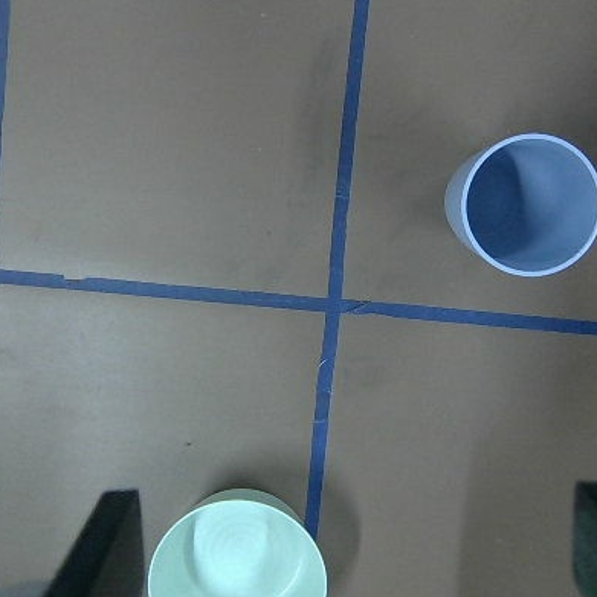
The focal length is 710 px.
> Along the approach axis only, how far from the fingertips to the cup at pixel (522, 203)? Round it. Answer in a sentence.
The forward distance from the fingertips along the gripper's axis to the cup at pixel (522, 203) is 33 centimeters.
> Move the end effector until it points at the cup at pixel (522, 203) — how far in each direction, sideways and vertical? Round it. Answer in a sentence.
The alignment correction needed for the cup at pixel (522, 203) in the gripper's frame is 14 centimeters right and 5 centimeters up.
